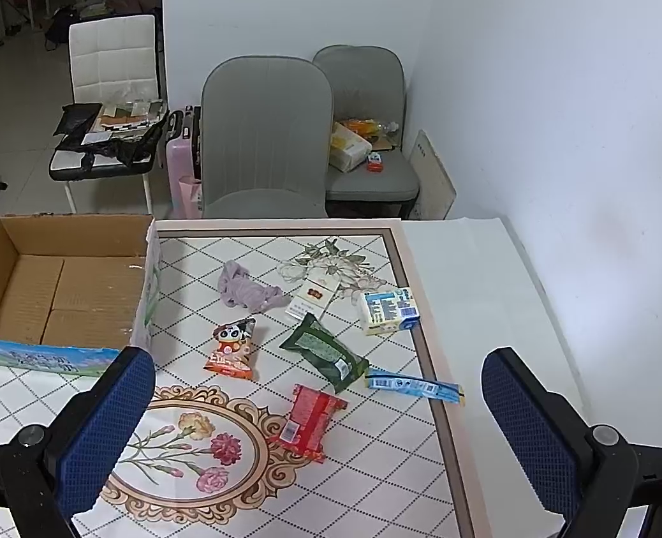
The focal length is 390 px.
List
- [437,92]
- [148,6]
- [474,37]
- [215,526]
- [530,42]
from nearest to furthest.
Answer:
[215,526], [530,42], [474,37], [437,92], [148,6]

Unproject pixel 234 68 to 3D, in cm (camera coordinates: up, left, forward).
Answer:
(54.2, 26.2, 94.8)

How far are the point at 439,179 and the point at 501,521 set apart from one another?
41.67 inches

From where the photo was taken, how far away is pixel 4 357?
1.467 feet

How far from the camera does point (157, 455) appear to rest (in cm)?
48.0

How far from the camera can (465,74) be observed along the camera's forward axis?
1053mm

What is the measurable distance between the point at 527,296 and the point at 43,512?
0.869m

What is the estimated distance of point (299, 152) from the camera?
3.764ft

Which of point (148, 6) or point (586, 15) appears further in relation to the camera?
point (148, 6)

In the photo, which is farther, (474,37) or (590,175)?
(474,37)

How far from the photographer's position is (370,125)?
1457 millimetres

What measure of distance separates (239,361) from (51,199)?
172.0 centimetres

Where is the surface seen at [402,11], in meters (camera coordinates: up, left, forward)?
(0.938, -0.275, 1.209)

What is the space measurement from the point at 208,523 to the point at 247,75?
40.56 inches

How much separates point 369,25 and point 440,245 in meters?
0.953

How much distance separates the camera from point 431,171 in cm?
133.3

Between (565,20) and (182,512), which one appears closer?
(182,512)

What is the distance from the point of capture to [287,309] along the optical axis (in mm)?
655

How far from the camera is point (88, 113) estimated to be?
51.20 inches

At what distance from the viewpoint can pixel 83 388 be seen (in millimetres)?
509

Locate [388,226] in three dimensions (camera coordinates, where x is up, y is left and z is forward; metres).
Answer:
(0.088, -0.121, 0.826)

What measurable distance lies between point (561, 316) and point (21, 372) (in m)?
1.037

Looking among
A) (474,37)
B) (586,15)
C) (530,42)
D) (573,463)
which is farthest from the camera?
(474,37)
